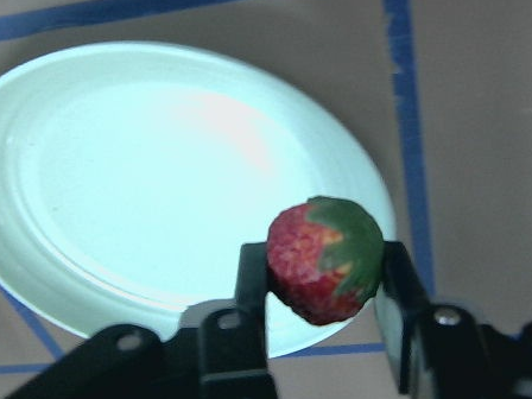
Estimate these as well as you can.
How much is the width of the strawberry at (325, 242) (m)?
roughly 0.027 m
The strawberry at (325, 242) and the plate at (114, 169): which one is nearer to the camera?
the strawberry
